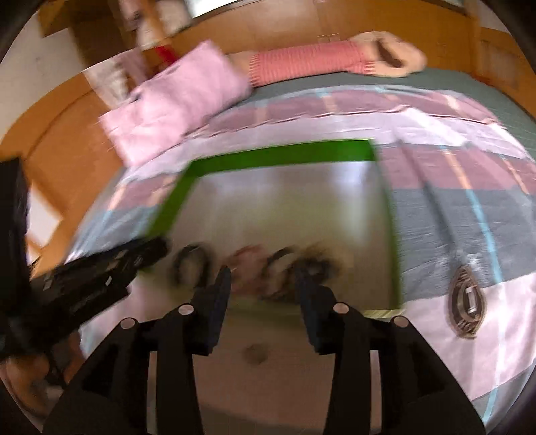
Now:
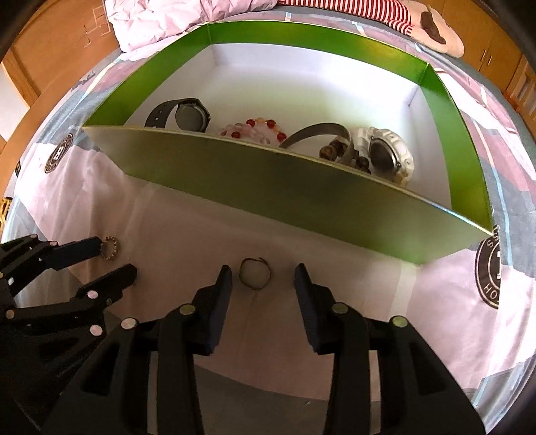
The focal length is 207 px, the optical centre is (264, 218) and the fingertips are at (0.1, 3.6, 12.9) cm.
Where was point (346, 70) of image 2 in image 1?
[310, 173]
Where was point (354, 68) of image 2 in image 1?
[315, 169]
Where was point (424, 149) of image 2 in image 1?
[376, 229]
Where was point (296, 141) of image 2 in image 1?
[274, 260]
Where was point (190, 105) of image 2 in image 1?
[196, 248]
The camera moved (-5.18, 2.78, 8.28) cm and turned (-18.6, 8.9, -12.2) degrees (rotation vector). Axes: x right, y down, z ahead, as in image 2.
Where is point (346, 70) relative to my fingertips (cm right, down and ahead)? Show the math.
Match in image 1: (310, 173)
Lens distortion: too large to triangulate
Depth by eye ≈ 18.1 cm
Right of the camera ≈ 9.6 cm
Down from the camera ≈ -17.3 cm
Offset = (right, down, depth) - fingertips = (9.6, -17.3, 18.1) - (0.1, 3.6, 12.9) = (9.5, -20.9, 5.2) cm
Between the fingers? no
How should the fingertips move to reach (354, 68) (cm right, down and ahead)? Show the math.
Match in image 1: (315, 169)
Lens distortion: too large to triangulate
Depth by eye ≈ 17.3 cm
Right of the camera ≈ 10.4 cm
Down from the camera ≈ -17.2 cm
Offset = (right, down, depth) - fingertips = (10.4, -17.2, 17.3) - (0.1, 3.6, 12.9) = (10.3, -20.8, 4.4) cm
Between the fingers? no
